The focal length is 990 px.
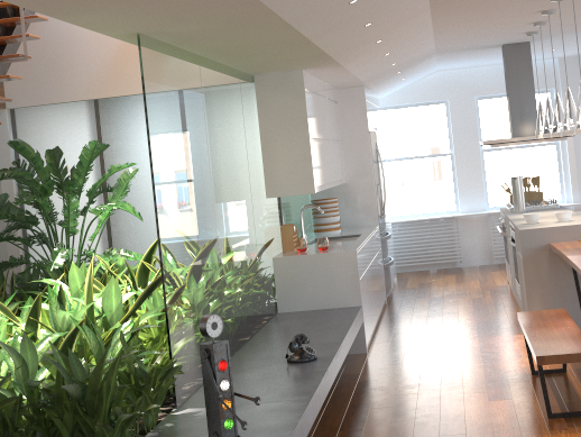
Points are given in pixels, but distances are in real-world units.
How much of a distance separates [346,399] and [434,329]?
2.29m

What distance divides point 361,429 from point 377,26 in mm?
2654

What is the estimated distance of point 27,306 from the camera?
5.73 m

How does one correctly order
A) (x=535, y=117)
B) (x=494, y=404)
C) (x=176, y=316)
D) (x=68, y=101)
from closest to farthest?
(x=176, y=316)
(x=494, y=404)
(x=68, y=101)
(x=535, y=117)

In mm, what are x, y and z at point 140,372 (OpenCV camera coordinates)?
(-731, 750, 4981)

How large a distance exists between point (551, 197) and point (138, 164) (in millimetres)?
6068

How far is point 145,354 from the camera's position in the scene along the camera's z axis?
496cm

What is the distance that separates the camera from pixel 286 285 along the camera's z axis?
7.94 metres

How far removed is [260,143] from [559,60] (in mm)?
5868

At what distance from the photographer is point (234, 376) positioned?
5712 millimetres

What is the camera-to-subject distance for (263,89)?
7.86 metres

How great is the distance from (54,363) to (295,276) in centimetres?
367

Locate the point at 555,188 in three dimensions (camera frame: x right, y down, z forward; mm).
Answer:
(3400, -386, 12606)

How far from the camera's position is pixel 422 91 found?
12.7 meters

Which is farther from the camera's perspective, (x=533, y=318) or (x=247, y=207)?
(x=247, y=207)

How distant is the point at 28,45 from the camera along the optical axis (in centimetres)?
874

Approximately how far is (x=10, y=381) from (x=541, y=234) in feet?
14.9

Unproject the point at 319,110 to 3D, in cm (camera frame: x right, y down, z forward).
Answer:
(25, -93, 857)

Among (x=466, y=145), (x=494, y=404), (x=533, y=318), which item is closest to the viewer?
(x=494, y=404)

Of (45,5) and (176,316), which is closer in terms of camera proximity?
(45,5)

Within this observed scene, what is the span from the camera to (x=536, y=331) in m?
5.94

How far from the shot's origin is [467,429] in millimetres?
5455

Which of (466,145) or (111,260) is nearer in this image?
(111,260)
